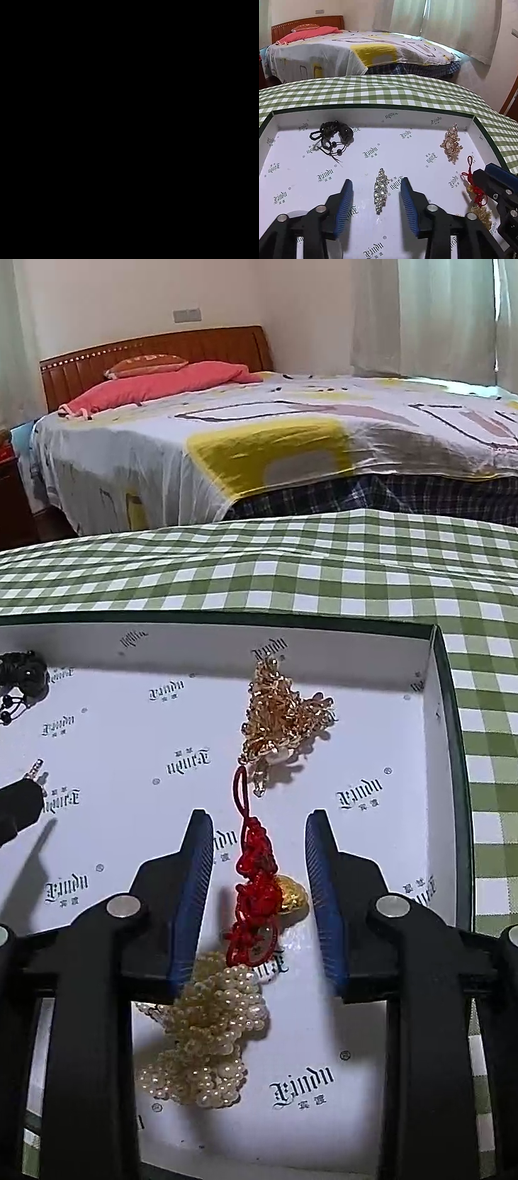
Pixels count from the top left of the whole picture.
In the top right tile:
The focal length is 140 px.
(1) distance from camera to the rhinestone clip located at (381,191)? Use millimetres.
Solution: Roughly 130 millimetres
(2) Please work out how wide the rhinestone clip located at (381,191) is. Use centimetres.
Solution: Roughly 1.4 centimetres
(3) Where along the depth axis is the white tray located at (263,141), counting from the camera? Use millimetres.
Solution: Roughly 136 millimetres
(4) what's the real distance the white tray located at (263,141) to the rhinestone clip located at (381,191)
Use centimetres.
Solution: Roughly 16.5 centimetres
